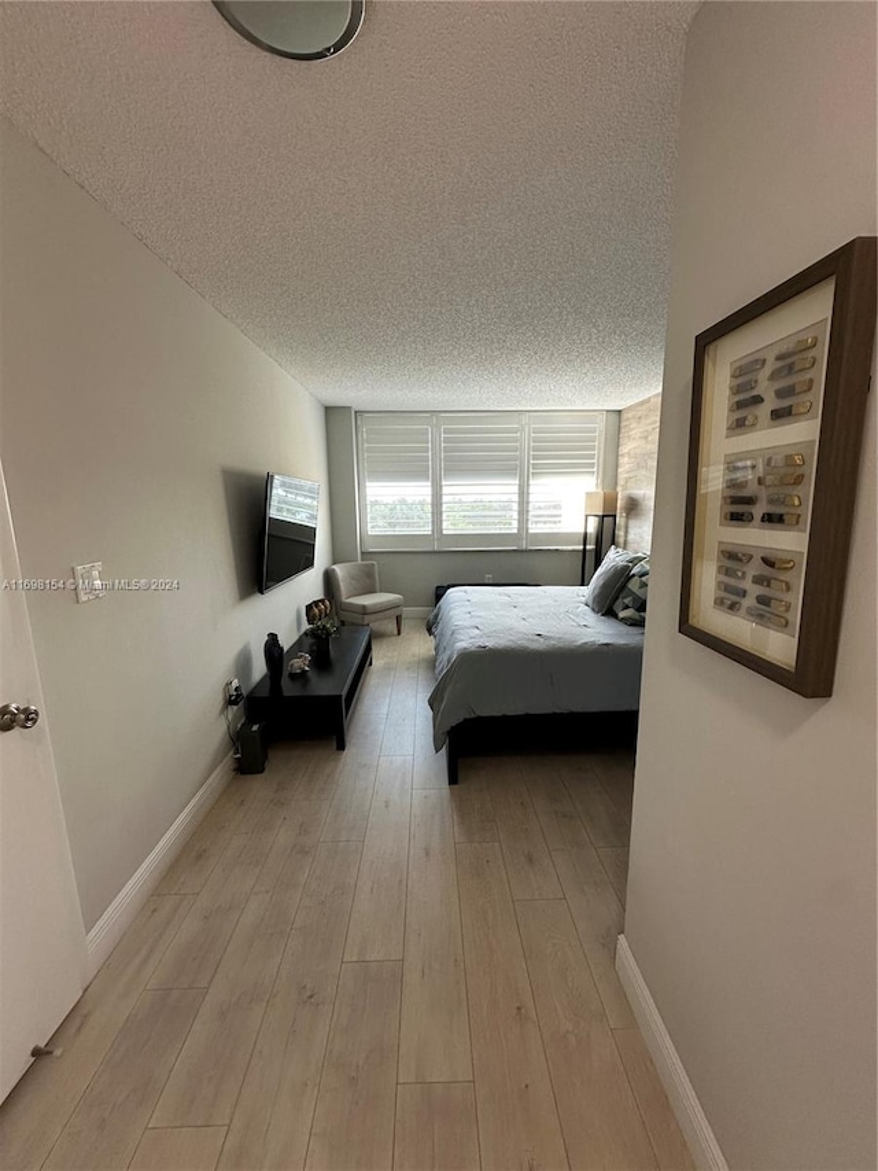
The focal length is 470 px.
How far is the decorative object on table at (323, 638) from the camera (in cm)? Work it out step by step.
Edge pixels: (324, 617), (317, 664)
Physical size ≈ 34.2 cm
Size in the image = sqrt((324 - 317)^2 + (664 - 617)^2) = 48 px
Depth = focal length * physical size / size in the image = 470 * 34.2 / 48 = 334.9 cm
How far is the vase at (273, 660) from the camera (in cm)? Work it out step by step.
Edge pixels: (272, 632), (272, 689)
Physical size ≈ 32.8 cm
Size in the image = 689 - 632 = 57 px
Depth = focal length * physical size / size in the image = 470 * 32.8 / 57 = 270.5 cm
